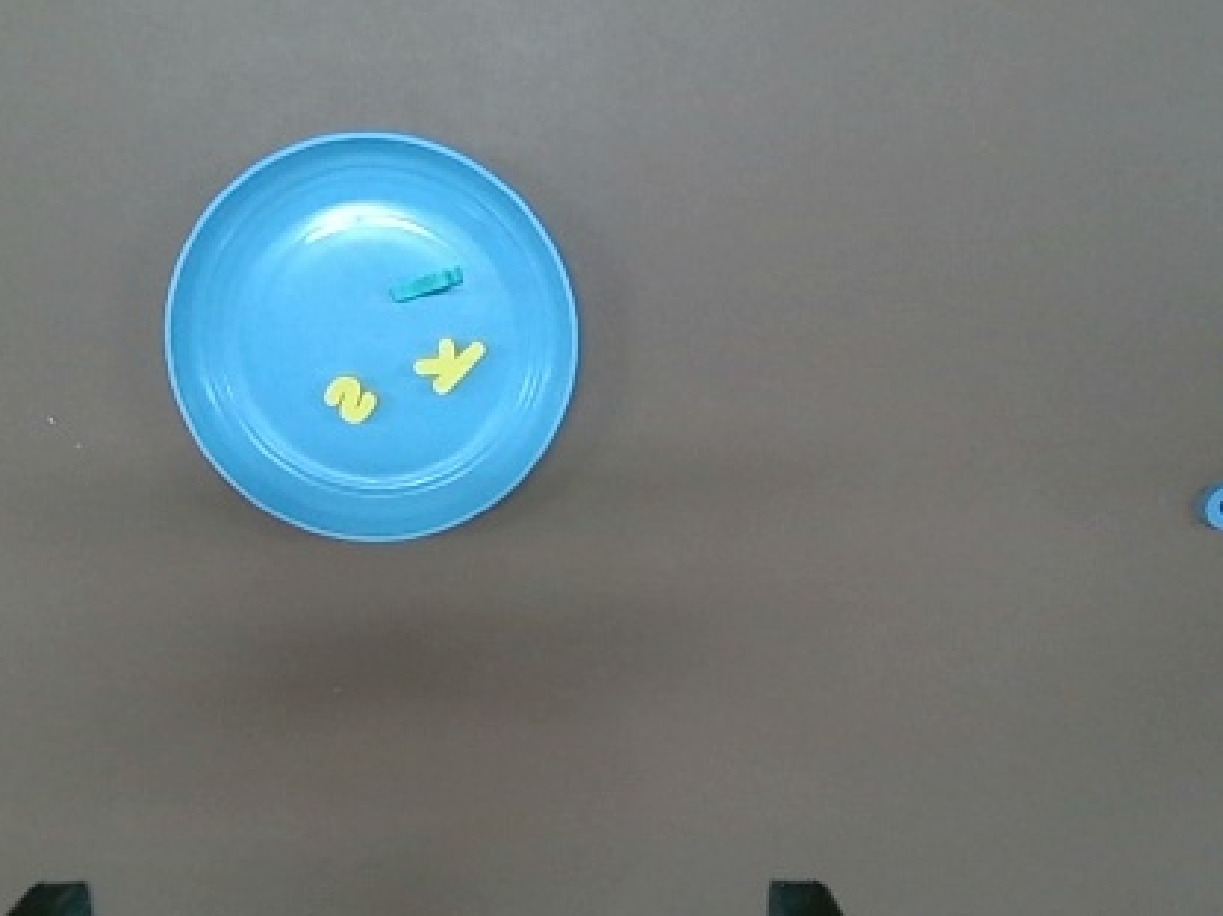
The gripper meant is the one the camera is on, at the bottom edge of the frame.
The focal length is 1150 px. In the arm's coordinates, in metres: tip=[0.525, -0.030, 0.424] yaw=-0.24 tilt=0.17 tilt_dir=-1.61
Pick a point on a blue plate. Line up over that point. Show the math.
Blue plate: at (369, 316)
Going straight down, the gripper lands at: (456, 390)
Gap right in the picture ≈ -0.041 m
Gap up in the picture ≈ 0.037 m
Picture right, in the arm's axes = (cos(yaw), sin(yaw)) = (cos(-0.24), sin(-0.24)) = (0.971, -0.238)
Picture up, in the arm's axes = (-sin(yaw), cos(yaw)) = (0.238, 0.971)
Move = gap right × picture right + gap up × picture up = -0.041 × (0.971, -0.238) + 0.037 × (0.238, 0.971) = (-0.031, 0.046) m
New position = tip + move = (0.525, -0.030) + (-0.031, 0.046) = (0.494, 0.016) m
Distance to move = √((-0.031)² + 0.046²) = 0.055 m
Lined up before moving (within 0.02 m)? 0.055 ≥ 0.02, so no
